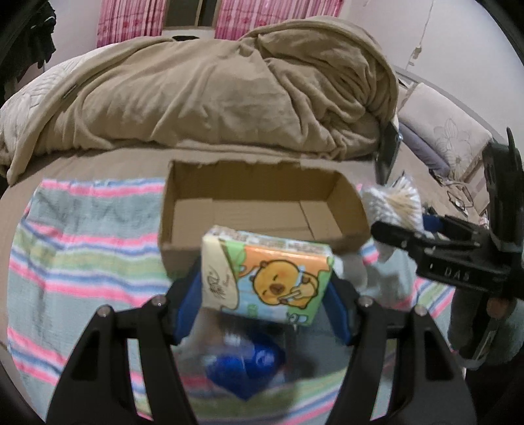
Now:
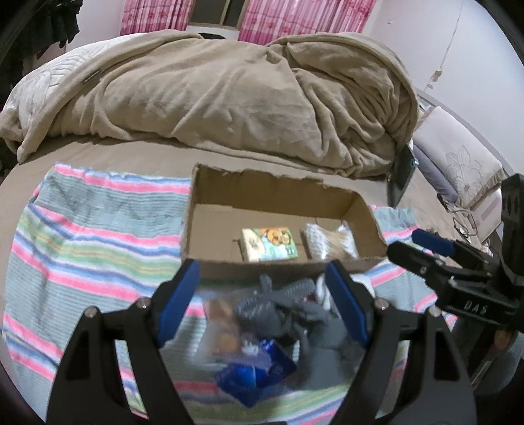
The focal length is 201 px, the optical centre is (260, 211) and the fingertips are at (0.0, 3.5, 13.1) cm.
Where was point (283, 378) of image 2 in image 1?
[276, 368]
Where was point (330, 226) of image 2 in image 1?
[315, 208]
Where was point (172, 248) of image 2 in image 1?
[156, 245]
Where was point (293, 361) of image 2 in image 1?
[284, 350]
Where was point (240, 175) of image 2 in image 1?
[215, 166]
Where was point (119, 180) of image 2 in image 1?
[103, 187]
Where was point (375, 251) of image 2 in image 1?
[362, 229]
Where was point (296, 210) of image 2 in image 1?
[278, 195]
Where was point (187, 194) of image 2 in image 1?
[164, 190]
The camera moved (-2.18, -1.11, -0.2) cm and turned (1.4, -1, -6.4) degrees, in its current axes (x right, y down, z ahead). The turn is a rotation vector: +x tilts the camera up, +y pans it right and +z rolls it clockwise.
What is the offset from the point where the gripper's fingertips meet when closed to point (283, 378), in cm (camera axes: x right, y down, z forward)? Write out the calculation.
Match in image 1: (276, 368)
Lens distortion: too large to triangulate
Estimated depth: about 15.2 cm
Right of the camera: about 2.3 cm
Down from the camera: about 17.1 cm
From the fingertips = (right, down, depth) - fingertips = (2.3, 17.1, 15.2) - (0.0, 3.5, 13.1) = (2.3, 13.6, 2.1) cm
Between the fingers? no
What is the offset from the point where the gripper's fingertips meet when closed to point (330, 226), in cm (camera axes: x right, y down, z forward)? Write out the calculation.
Match in image 1: (315, 208)
Lens distortion: too large to triangulate
Estimated depth: about 32.2 cm
Right of the camera: about 11.7 cm
Down from the camera: about 2.5 cm
From the fingertips = (right, down, depth) - fingertips = (11.7, 2.5, 32.2) - (0.0, 3.5, 13.1) = (11.7, -1.0, 19.1) cm
Between the fingers? no
